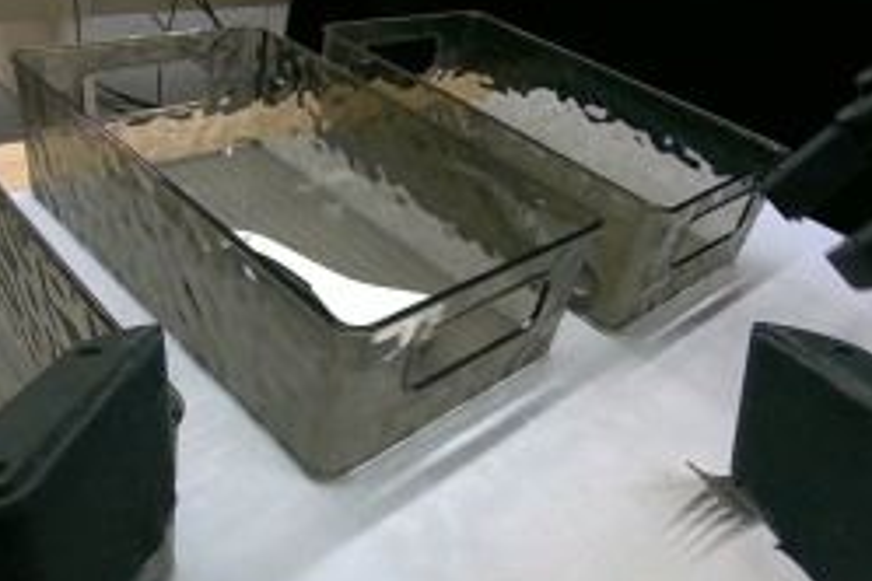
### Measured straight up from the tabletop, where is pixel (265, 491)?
Its height is 0.0 inches.

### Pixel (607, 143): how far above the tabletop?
It's 1.4 inches up.

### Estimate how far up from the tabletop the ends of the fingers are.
I'd estimate 6.0 inches.

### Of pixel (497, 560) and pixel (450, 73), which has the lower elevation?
Pixel (497, 560) is lower.

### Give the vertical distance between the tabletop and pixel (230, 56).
Its height is 2.6 inches.

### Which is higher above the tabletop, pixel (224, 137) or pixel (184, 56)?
It's pixel (184, 56).

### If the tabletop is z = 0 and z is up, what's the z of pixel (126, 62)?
Its height is 2.8 inches.

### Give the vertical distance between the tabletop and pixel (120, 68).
Its height is 2.7 inches.

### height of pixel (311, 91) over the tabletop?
Its height is 2.4 inches.

